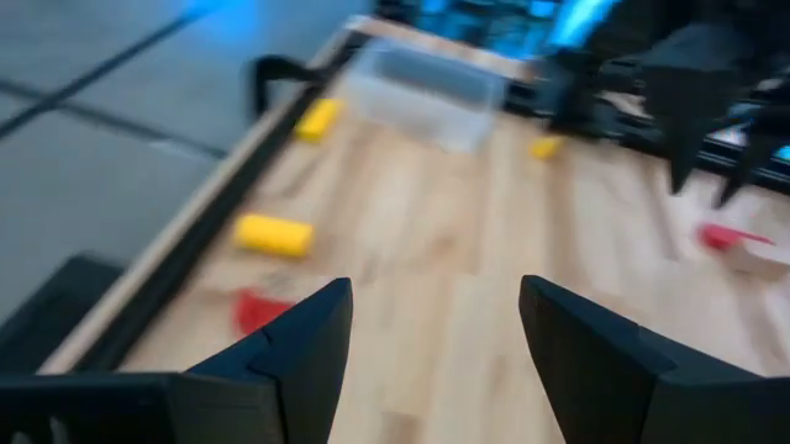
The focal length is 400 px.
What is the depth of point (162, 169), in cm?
153.1
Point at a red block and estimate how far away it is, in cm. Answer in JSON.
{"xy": [720, 236], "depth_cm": 48.7}
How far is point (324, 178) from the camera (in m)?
0.45
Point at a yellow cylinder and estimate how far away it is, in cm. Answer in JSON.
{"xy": [269, 234], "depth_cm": 35.9}
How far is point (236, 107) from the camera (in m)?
1.86
